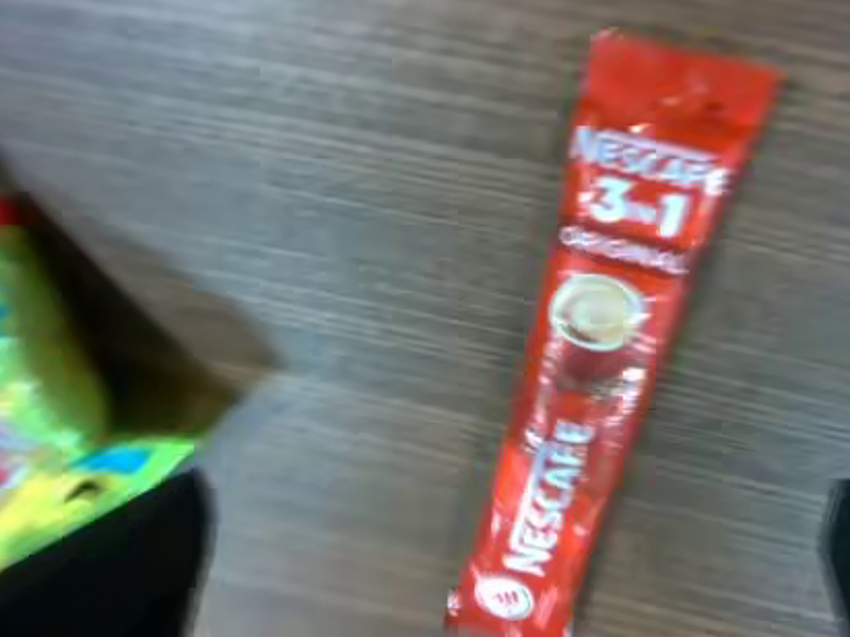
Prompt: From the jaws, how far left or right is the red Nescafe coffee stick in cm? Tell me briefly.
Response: Approximately 1.9 cm right.

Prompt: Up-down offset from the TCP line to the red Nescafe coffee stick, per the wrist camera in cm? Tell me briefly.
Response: 0.5 cm up in the tool frame.

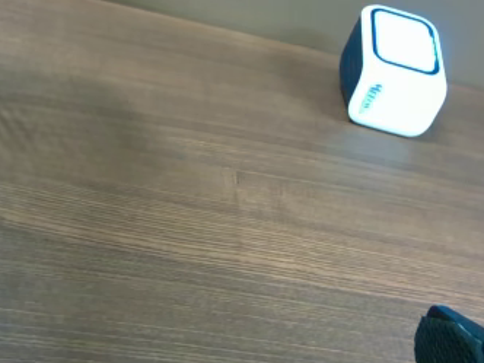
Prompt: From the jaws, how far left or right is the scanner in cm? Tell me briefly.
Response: Approximately 20.9 cm right.

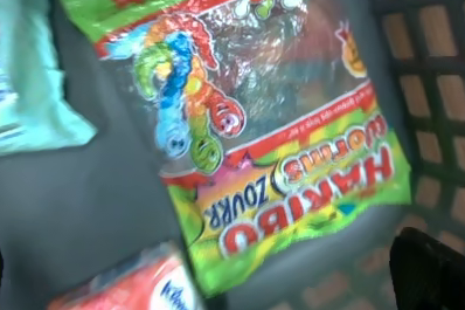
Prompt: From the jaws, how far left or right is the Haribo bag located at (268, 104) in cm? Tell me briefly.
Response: Approximately 3.5 cm right.

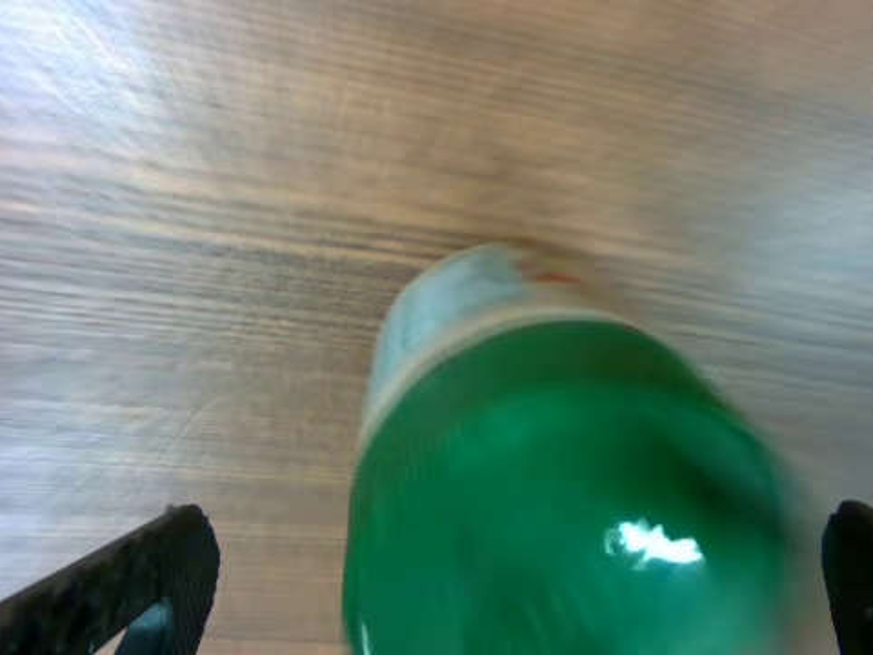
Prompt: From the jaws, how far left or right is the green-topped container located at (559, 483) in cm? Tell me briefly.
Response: Approximately 0.5 cm right.

